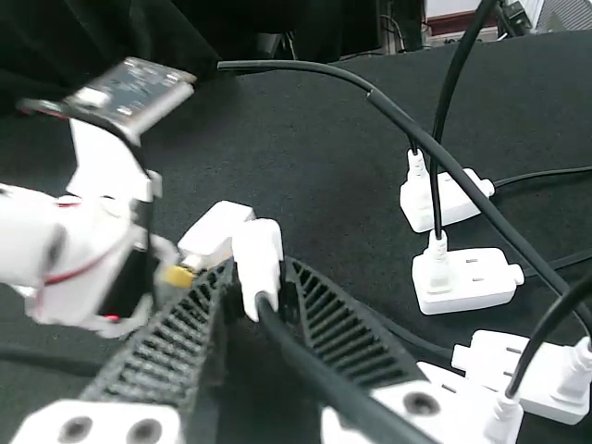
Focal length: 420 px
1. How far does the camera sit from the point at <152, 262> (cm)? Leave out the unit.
19.5
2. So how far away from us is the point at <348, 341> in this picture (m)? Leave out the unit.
0.098
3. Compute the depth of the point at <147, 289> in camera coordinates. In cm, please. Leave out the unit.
19.5
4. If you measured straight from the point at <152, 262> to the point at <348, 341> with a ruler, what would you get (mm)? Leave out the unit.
125
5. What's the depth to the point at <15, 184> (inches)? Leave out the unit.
15.9
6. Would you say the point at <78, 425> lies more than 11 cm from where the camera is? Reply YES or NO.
NO
